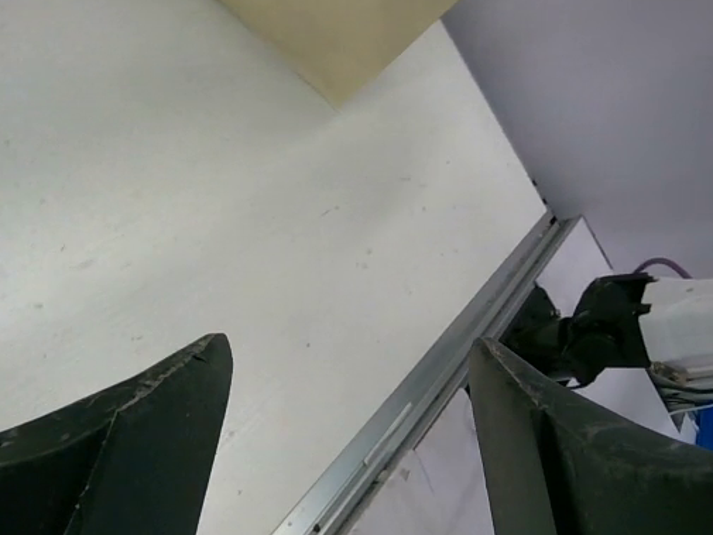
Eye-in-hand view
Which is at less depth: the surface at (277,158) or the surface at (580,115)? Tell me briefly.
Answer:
Should be the surface at (277,158).
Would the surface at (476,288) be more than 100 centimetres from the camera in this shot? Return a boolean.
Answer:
false
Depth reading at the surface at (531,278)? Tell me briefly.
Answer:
Somewhere near 65.1 centimetres.
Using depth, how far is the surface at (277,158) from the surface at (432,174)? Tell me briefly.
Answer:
Looks like 19.7 centimetres.
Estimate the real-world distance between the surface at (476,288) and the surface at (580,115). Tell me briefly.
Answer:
That's roughly 30.9 centimetres.
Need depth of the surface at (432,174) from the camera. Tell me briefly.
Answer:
Close to 59.1 centimetres.
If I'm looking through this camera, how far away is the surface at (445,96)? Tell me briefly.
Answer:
That's 65.2 centimetres.
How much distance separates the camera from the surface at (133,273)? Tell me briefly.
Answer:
35.4 centimetres, roughly.
